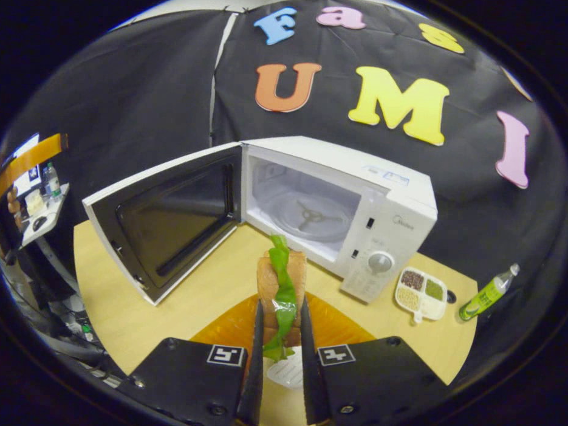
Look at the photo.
The depth of the bare turntable near (x=310, y=216) is 54.3 centimeters.
Between the microwave near (x=394, y=197) and the spot at (x=328, y=141), the one that lies farther from the camera is the spot at (x=328, y=141).
Checking the wooden table near (x=188, y=300) against the spot at (x=423, y=120), the farther from the camera turns out to be the spot at (x=423, y=120).
The camera sees the spot at (x=370, y=326) at a depth of 29.0 centimeters.
The distance of the bare turntable near (x=310, y=216) from the spot at (x=328, y=141) is about 33.3 centimeters.
From the viewpoint of this photo, the spot at (x=371, y=270) is 30.0 centimeters away.
The wooden table near (x=188, y=300) lies at a distance from the microwave near (x=394, y=197) of about 41.5 centimeters.
The spot at (x=411, y=245) is at a depth of 24.5 centimeters.
